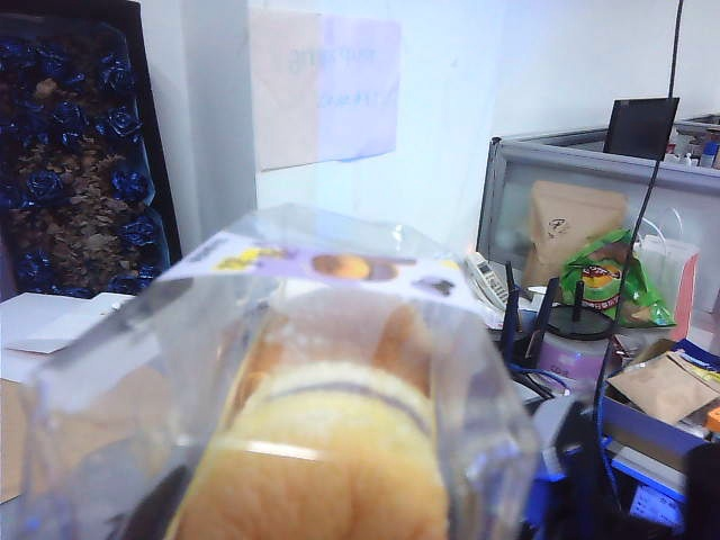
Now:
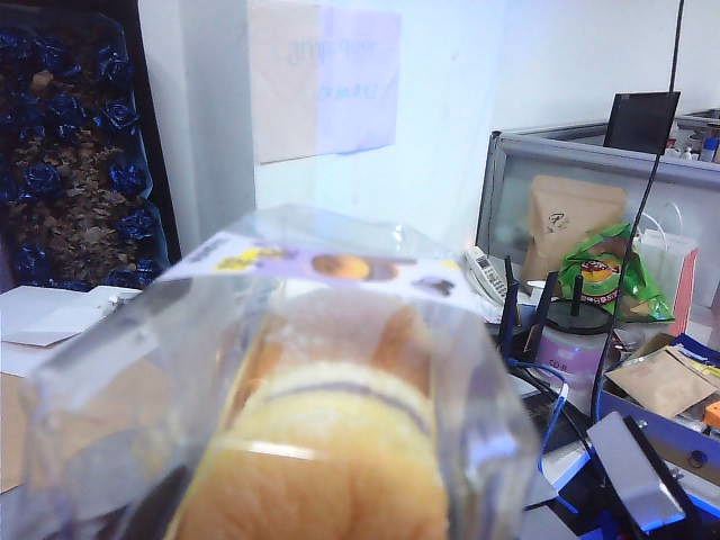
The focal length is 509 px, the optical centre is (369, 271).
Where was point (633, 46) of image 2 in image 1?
[633, 53]
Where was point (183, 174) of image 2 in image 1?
[185, 182]
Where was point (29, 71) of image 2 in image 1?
[33, 80]
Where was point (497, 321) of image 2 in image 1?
[499, 326]
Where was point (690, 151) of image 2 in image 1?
[689, 156]
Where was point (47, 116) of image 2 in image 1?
[50, 124]
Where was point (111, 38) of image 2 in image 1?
[114, 47]
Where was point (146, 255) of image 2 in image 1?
[149, 262]
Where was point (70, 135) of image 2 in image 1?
[73, 143]
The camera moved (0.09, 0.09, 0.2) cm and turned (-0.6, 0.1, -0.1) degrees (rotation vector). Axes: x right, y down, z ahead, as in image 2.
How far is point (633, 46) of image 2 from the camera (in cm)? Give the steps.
In image 1: (633, 53)
Lens distortion: small
Without the rotation = (633, 53) rotated by (0.6, -0.1, 0.1) degrees = (633, 47)
Disparity in y = 47 - 46 = 1 px, too small to triangulate
Depth ≈ 183.0 cm
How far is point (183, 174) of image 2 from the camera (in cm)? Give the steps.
In image 1: (185, 182)
Lens distortion: small
Without the rotation = (185, 182) rotated by (0.6, -0.1, 0.1) degrees = (184, 176)
Disparity in y = 176 - 174 = 2 px, too small to triangulate
Depth ≈ 86.9 cm
